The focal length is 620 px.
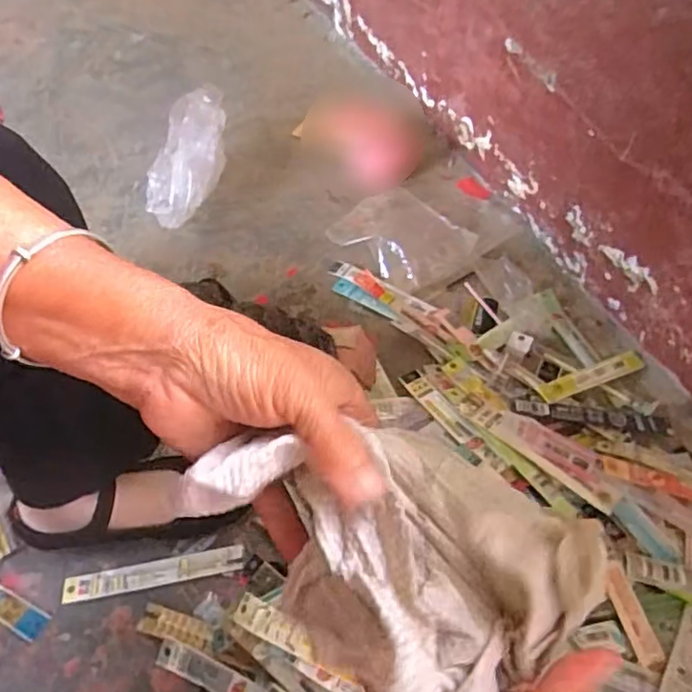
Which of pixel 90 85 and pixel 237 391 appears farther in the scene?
pixel 90 85

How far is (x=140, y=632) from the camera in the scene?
1.898 feet

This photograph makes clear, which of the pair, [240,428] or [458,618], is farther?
[240,428]

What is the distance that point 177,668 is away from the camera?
558 millimetres

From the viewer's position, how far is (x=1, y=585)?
619mm

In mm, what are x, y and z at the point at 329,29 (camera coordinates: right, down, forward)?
(-35, -659, 1295)

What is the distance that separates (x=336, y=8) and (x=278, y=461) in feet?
4.093

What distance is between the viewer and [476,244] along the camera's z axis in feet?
2.746

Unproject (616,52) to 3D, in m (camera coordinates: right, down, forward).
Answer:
(0.270, -0.294, 0.623)

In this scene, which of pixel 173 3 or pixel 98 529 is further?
pixel 173 3

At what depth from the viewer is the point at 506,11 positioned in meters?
0.774

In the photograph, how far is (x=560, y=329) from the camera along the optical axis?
77.4 cm

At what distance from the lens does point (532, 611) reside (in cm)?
22.0

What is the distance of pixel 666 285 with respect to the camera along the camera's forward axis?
664mm

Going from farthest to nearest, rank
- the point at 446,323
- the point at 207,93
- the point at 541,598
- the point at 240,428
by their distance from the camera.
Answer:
the point at 207,93, the point at 446,323, the point at 240,428, the point at 541,598

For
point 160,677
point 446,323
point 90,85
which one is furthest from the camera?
point 90,85

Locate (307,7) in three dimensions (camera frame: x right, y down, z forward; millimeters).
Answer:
(-84, -739, 1357)

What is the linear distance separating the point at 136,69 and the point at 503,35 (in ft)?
2.532

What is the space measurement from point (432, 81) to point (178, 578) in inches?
32.54

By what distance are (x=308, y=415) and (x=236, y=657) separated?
418 mm

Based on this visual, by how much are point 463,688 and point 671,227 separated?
1.850 feet

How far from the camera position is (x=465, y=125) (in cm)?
95.3

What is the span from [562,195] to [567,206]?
0.052 feet
